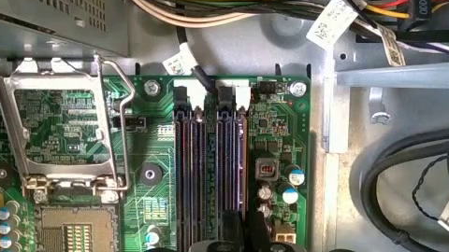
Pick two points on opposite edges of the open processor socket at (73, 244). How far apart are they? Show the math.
Real size ≈ 3.9 cm
Edges: (39, 245), (116, 244)
Apparent size = √((116 − 39)² + (245 − 244)²) = 77 px
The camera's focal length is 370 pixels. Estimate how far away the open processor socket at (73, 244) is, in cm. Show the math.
Depth = focal length × real size / apparent size = 370 × 3.9 / 77 = 18.7 cm
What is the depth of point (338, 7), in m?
0.152
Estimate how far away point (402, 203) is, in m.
0.206
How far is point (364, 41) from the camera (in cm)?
18.6
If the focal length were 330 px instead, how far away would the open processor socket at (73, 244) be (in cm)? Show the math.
Depth = focal length × real size / apparent size = 330 × 3.9 / 77 = 16.7 cm
